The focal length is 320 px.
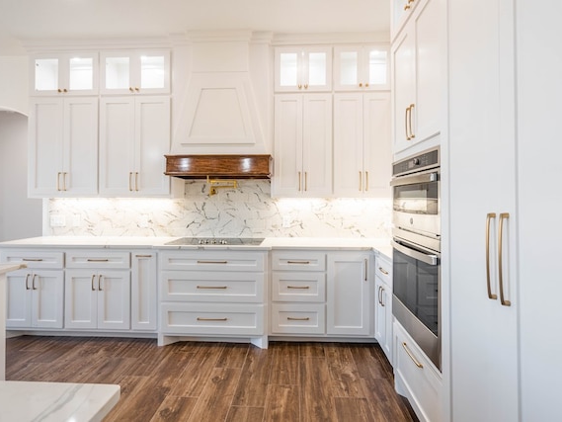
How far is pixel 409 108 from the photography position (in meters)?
1.80

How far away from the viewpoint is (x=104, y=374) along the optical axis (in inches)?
95.0

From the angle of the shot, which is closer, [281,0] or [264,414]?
[264,414]

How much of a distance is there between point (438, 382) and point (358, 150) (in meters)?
2.15

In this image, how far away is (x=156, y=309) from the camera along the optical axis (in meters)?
2.96

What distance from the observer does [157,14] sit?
2796 mm

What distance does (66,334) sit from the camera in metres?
3.09

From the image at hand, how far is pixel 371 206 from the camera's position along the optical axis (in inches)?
134

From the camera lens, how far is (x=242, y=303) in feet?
9.33

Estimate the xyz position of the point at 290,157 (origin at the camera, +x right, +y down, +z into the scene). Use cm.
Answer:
(10, -52, 318)

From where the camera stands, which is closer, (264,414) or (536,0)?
(536,0)

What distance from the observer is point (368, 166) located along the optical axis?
3.14 meters

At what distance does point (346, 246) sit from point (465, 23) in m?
1.98

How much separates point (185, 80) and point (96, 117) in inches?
38.5

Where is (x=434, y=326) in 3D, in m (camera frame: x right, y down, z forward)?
(0.72, 0.55, 1.53)

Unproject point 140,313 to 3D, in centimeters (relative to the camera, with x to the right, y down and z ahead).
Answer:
(-129, 95, 297)

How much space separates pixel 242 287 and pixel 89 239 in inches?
68.8

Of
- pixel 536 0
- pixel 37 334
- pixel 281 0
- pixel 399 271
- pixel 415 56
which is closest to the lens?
pixel 536 0

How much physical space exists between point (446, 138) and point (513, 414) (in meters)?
1.00

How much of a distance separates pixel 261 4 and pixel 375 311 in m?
2.78

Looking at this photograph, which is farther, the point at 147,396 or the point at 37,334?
the point at 37,334

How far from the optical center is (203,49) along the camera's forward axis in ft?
10.1

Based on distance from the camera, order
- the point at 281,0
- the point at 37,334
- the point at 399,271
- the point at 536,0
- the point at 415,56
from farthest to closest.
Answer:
the point at 37,334, the point at 281,0, the point at 399,271, the point at 415,56, the point at 536,0
